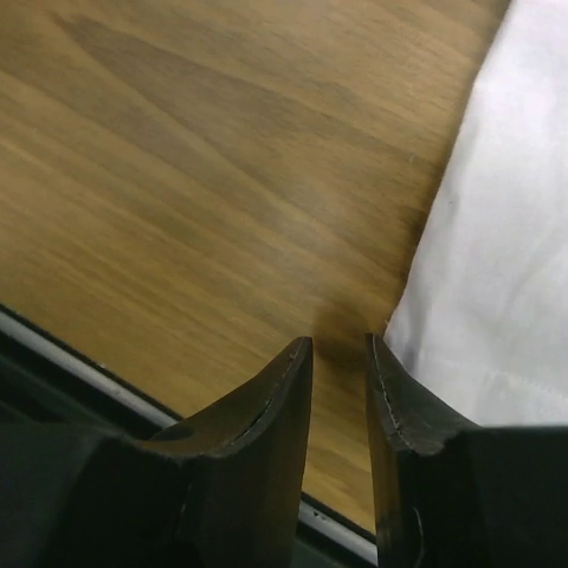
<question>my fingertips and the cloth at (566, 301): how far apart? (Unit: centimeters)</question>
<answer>About 7.2 centimeters.</answer>
